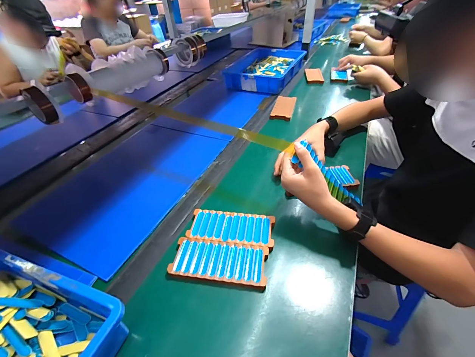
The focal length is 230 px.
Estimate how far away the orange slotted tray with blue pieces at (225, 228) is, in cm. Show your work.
Opposite edges: (186, 232), (273, 244)
Actual size: about 18.4 cm
Apparent size = sqrt((273 - 186)^2 + (244 - 232)^2) = 88 px
Distance = focal length * actual size / apparent size = 230 * 18.4 / 88 = 48.1 cm
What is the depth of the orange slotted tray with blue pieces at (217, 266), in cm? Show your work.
Opposite edges: (167, 265), (267, 279)
Actual size: about 18.3 cm
Apparent size = sqrt((267 - 167)^2 + (279 - 265)^2) = 101 px
Distance = focal length * actual size / apparent size = 230 * 18.3 / 101 = 41.7 cm
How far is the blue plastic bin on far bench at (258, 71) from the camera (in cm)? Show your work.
Opposite edges: (223, 70), (295, 75)
Actual size: about 35.5 cm
Apparent size = sqrt((295 - 223)^2 + (75 - 70)^2) = 72 px
Distance = focal length * actual size / apparent size = 230 * 35.5 / 72 = 113.4 cm
